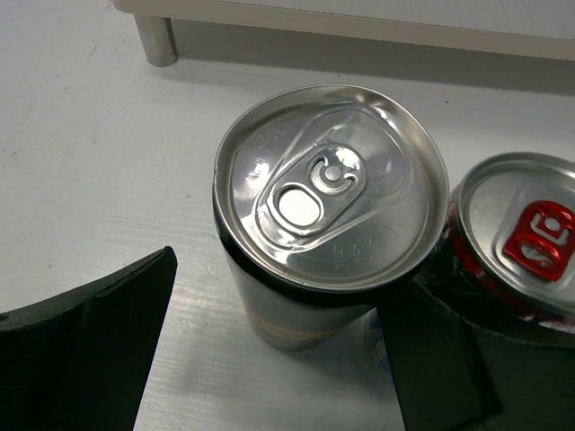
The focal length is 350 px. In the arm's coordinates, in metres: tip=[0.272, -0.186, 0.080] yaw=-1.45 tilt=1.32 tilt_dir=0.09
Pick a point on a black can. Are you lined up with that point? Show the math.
Black can: pixel (330, 193)
Where the gripper would land if lowered straight down: (272, 259)
Error right in the image ≈ 0.005 m
Error up in the image ≈ -0.010 m (measured in the arm's xy plane; from this camera angle, the point appears above the landing spot)
Image right, in the arm's axes = (cos(yaw), sin(yaw)) = (cos(-1.45), sin(-1.45)) = (0.121, -0.993)
Image up, in the arm's axes = (-sin(yaw), cos(yaw)) = (0.993, 0.121)
Move = error right × image right + error up × image up = 0.005 × (0.121, -0.993) + (-0.010) × (0.993, 0.121) = (-0.009, -0.006) m
Target = tip + move = (0.272, -0.186) + (-0.009, -0.006) = (0.263, -0.192) m
Distance to move = √((-0.009)² + (-0.006)²) = 0.011 m
Lined up (within 0.02 m)? 0.011 < 0.02, so yes
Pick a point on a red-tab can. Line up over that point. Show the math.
Red-tab can: pixel (525, 233)
Where the gripper would land if lowered straight down: (272, 259)
Error right in the image ≈ 0.063 m
Error up in the image ≈ -0.010 m (measured in the arm's xy plane; from this camera angle, the point appears above the landing spot)
Image right, in the arm's axes = (cos(yaw), sin(yaw)) = (cos(-1.45), sin(-1.45)) = (0.121, -0.993)
Image up, in the arm's axes = (-sin(yaw), cos(yaw)) = (0.993, 0.121)
Move = error right × image right + error up × image up = 0.063 × (0.121, -0.993) + (-0.010) × (0.993, 0.121) = (-0.002, -0.064) m
Target = tip + move = (0.272, -0.186) + (-0.002, -0.064) = (0.270, -0.250) m
Distance to move = √((-0.002)² + (-0.064)²) = 0.064 m
Lined up before moving (within 0.02 m)? 0.064 ≥ 0.02, so no
